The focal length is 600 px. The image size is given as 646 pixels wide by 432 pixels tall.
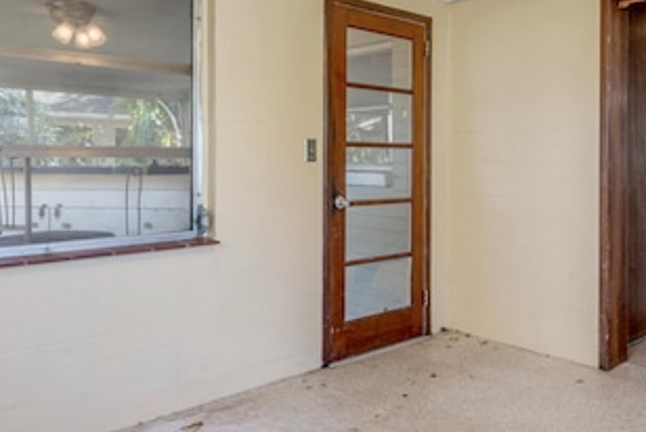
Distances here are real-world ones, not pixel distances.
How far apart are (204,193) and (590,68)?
2.28m

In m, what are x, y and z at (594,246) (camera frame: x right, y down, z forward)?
(1.61, 0.18, 3.36)

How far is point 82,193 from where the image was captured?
2.94 metres

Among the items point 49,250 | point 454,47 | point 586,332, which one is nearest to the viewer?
point 49,250

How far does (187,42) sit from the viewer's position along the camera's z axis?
3117mm

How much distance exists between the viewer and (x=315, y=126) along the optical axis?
350 cm

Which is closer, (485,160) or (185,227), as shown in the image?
(185,227)

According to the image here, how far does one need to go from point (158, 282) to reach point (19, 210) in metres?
0.66

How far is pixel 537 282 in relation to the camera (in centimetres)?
370

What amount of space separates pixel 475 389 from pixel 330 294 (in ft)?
3.22

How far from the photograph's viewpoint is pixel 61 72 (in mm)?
2814

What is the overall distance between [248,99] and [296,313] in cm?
123

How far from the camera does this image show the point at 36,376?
277 centimetres

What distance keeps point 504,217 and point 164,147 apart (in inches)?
83.9

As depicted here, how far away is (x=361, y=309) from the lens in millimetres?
3821

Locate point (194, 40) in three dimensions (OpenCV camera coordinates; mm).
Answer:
(-632, -898, 3119)

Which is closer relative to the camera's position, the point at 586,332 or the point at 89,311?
the point at 89,311

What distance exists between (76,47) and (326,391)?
206 cm

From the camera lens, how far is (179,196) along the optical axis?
3178mm

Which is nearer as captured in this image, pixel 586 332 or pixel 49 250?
pixel 49 250

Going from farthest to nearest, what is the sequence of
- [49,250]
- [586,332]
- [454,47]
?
[454,47] > [586,332] > [49,250]

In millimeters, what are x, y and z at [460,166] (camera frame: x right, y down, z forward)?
(977, -351, 4098)

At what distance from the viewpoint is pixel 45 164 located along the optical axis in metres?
2.82
